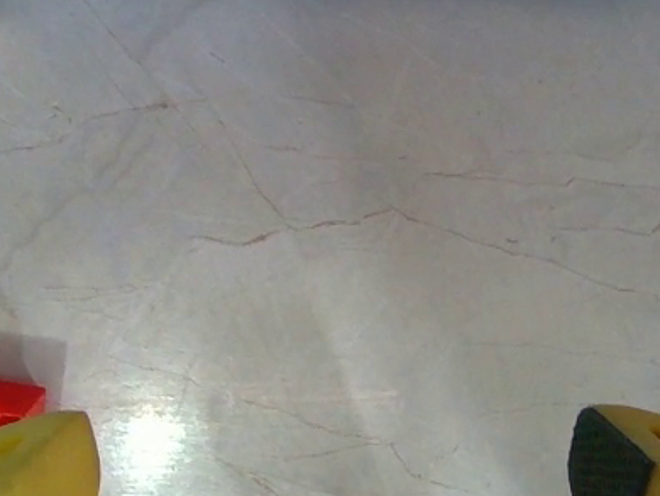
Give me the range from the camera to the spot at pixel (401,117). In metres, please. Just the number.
0.217
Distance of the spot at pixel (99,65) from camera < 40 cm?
yes
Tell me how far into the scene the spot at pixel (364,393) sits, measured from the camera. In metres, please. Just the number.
0.241
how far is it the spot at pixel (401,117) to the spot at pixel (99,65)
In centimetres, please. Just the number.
10.0
